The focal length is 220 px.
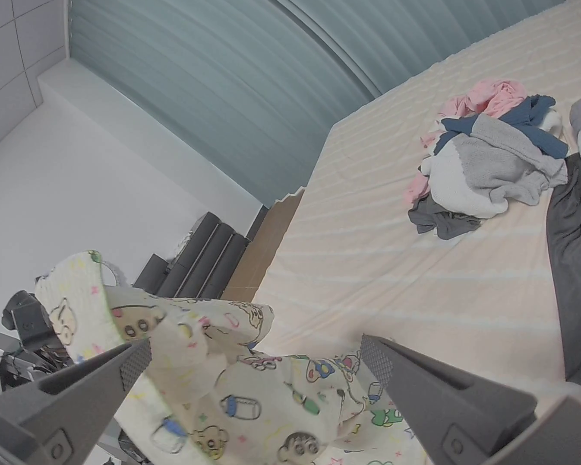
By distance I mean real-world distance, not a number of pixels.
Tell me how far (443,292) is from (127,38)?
2.397 m

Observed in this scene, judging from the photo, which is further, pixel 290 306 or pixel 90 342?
pixel 290 306

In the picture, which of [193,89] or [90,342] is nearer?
[90,342]

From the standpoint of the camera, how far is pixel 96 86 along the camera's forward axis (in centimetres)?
145.4

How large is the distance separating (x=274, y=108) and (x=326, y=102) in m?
0.383

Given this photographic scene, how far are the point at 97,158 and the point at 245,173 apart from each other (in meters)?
1.604

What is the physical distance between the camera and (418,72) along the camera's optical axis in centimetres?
100.5

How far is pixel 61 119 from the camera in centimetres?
146.0

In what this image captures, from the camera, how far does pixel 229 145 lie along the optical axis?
1911 mm

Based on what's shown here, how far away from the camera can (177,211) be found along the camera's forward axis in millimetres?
2187

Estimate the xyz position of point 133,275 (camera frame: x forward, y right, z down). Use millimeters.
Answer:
(1802, -1495, 428)

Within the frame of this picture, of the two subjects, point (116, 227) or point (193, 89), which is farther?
point (116, 227)

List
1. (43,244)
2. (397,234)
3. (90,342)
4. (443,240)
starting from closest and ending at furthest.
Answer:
(90,342), (443,240), (397,234), (43,244)

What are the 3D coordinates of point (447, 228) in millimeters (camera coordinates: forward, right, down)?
(398, 306, -7)

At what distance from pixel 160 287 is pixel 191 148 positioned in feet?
4.591

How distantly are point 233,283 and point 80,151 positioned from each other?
2128mm

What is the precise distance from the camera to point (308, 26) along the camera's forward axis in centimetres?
95.4

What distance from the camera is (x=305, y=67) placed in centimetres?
118.8

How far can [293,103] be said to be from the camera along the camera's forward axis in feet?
4.708

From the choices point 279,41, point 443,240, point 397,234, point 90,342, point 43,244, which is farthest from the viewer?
point 43,244

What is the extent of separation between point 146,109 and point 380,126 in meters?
2.140

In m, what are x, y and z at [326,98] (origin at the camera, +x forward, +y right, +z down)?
(1.328, 0.260, -0.859)

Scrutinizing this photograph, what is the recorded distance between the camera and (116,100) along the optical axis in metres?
1.587
